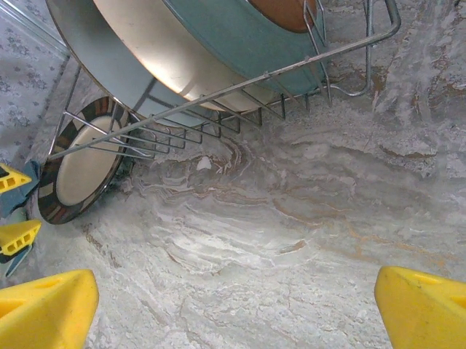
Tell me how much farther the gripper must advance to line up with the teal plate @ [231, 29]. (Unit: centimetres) 14.7
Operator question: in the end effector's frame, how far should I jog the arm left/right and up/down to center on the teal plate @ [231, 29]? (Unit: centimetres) left 0.2; up 7.9
